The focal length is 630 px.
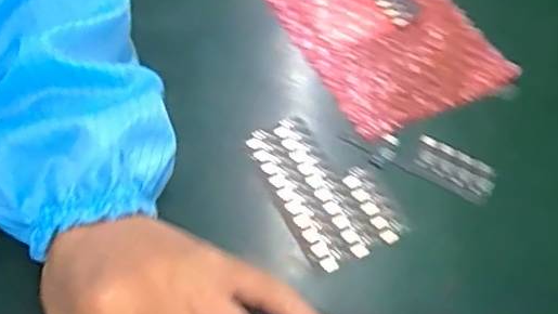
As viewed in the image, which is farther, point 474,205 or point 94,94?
point 474,205

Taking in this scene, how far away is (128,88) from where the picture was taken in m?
0.320

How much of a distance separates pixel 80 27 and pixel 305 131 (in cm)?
15.0

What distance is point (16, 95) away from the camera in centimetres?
30.9

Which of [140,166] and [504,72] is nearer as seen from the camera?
[140,166]

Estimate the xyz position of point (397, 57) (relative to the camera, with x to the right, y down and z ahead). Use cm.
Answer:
(7.8, -6.6, 42.9)

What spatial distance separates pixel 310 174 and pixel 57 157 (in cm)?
15.4

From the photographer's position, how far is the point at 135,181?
30.4 centimetres

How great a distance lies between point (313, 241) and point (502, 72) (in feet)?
0.575

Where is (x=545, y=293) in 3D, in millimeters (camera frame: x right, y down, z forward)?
(149, 77, 360)

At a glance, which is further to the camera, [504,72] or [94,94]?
[504,72]

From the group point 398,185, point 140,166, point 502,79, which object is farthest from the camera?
point 502,79

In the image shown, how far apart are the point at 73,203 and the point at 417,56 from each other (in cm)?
25.1

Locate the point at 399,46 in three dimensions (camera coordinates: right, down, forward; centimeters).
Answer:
(8.1, -7.5, 43.5)

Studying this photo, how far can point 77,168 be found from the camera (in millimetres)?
289

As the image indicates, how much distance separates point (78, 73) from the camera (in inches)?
12.16

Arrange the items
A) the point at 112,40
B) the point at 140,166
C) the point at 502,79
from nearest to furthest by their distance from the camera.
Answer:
the point at 140,166
the point at 112,40
the point at 502,79

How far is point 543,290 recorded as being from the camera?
36.1 cm

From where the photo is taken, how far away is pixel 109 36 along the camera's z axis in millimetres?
341

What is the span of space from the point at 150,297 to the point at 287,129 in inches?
6.94

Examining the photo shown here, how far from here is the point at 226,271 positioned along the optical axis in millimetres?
272

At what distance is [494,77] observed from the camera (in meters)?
0.420

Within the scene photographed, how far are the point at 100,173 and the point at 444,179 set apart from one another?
0.679 ft
